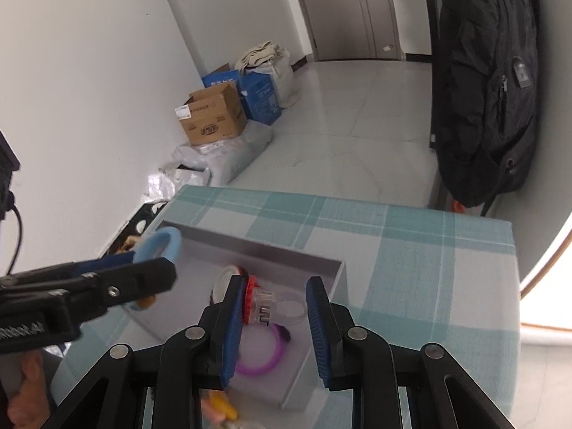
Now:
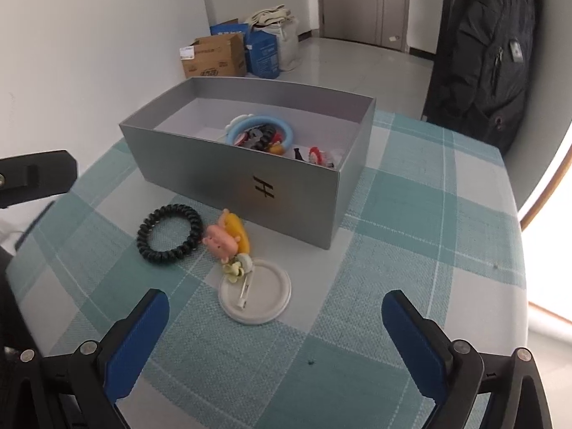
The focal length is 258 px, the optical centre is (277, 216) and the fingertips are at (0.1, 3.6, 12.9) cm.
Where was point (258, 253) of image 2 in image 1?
[245, 415]
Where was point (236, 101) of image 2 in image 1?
[221, 248]
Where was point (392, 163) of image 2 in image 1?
[379, 294]
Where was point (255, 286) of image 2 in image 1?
out of view
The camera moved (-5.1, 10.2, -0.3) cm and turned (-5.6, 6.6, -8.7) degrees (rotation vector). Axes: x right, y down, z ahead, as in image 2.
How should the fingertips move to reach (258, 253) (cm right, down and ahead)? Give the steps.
Match in image 1: (245, 415)
Lens distortion: too large to triangulate
Depth by eye ≈ 16.1 cm
Right of the camera = (x - centre x) · depth / focal length = (258 - 277) · 16.1 / 258 = -1.2 cm
Down from the camera = (y - centre y) · depth / focal length = (253 - 216) · 16.1 / 258 = 2.3 cm
Offset = (right, down, depth) - fingertips = (-1.2, 2.3, 16.1) - (0.1, 3.6, 12.9) = (-1.3, -1.3, 3.2) cm
Is that point where the fingertips would close? no
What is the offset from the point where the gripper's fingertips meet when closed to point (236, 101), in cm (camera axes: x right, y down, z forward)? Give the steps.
Match in image 1: (221, 248)
Lens distortion: too large to triangulate
Depth by eye ≈ 22.3 cm
Right of the camera ≈ -3.9 cm
Down from the camera ≈ -10.9 cm
Offset = (right, down, depth) - fingertips = (-3.9, -10.9, 22.3) - (0.1, 3.6, 12.9) = (-4.0, -14.5, 9.4) cm
Is that point where the fingertips would close? no
